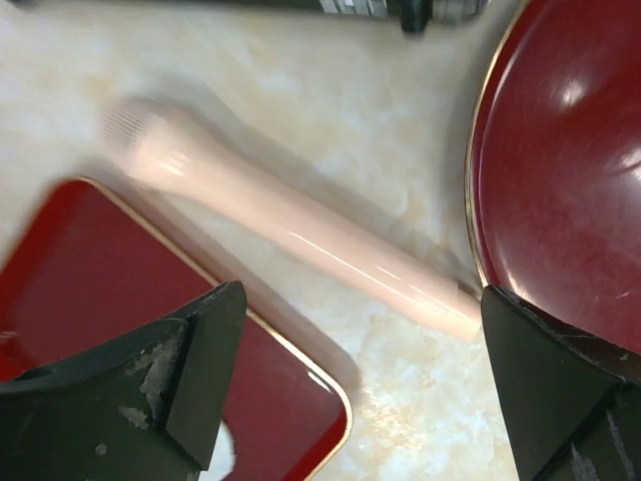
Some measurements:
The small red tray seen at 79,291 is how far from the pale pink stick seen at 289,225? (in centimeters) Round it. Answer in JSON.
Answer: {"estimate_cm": 17}
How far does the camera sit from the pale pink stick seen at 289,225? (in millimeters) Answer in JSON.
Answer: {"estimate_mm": 237}
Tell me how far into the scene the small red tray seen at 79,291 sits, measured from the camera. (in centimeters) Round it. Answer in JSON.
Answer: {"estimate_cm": 31}
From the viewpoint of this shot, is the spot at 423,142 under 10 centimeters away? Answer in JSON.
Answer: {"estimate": false}
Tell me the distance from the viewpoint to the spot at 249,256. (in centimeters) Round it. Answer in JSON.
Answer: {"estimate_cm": 28}
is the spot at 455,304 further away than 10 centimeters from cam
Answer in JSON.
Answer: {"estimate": true}
